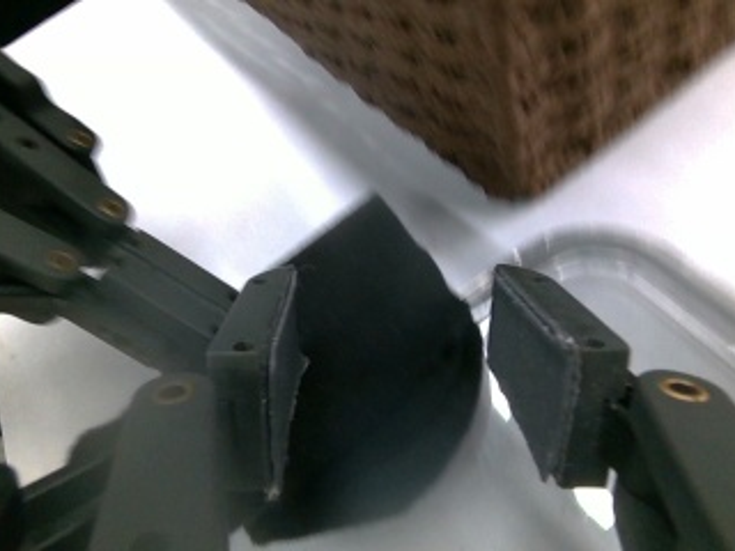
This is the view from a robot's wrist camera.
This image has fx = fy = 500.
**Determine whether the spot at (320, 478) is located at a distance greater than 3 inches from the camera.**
Yes

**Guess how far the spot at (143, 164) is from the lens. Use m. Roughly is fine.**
0.24 meters

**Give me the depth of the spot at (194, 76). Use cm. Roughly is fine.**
27 centimeters

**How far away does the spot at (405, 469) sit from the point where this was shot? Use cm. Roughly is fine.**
12 centimeters

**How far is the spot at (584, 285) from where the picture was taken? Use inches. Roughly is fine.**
6 inches

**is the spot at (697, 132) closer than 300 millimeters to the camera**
Yes

